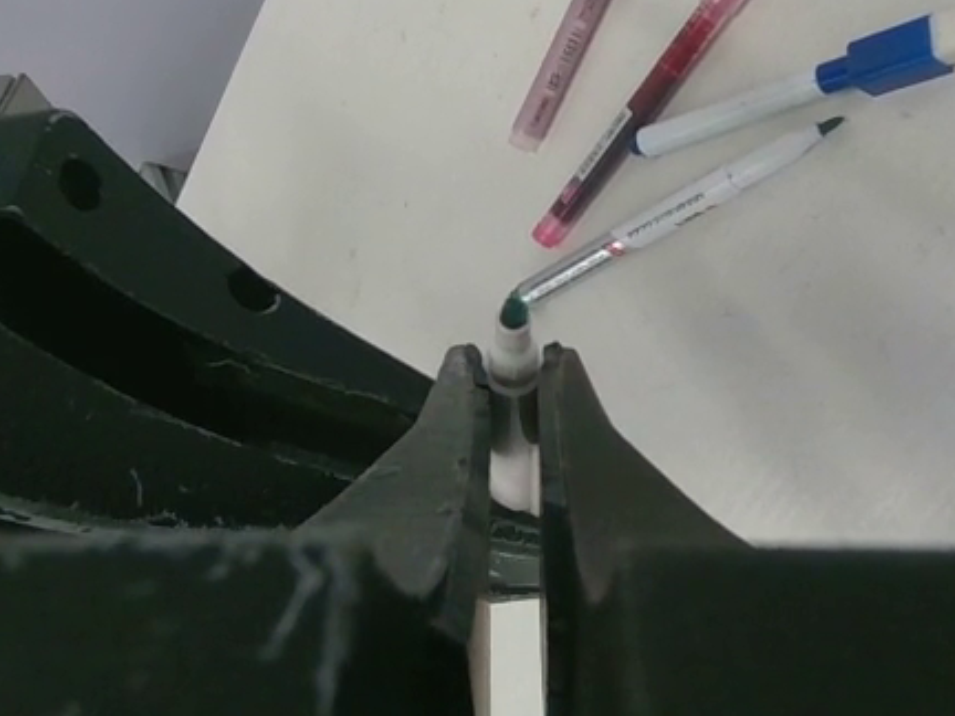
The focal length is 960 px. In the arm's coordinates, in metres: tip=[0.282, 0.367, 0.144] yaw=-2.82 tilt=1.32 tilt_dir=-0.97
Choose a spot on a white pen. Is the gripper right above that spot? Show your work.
White pen: pixel (706, 193)
Going straight down, the gripper lands at: (923, 432)
Error right in the picture ≈ -0.056 m
Error up in the picture ≈ 0.078 m
Picture right, in the arm's axes = (cos(yaw), sin(yaw)) = (cos(-2.82), sin(-2.82)) = (-0.949, -0.316)
Picture up, in the arm's axes = (-sin(yaw), cos(yaw)) = (0.316, -0.949)
Move = error right * picture right + error up * picture up = -0.056 * (-0.949, -0.316) + 0.078 * (0.316, -0.949) = (0.078, -0.056) m
Target = tip + move = (0.282, 0.367) + (0.078, -0.056) = (0.360, 0.311) m
Length of the move = sqrt(0.078^2 + (-0.056)^2) = 0.096 m
Lined up (within 0.02 m)? 0.096 >= 0.02, so no
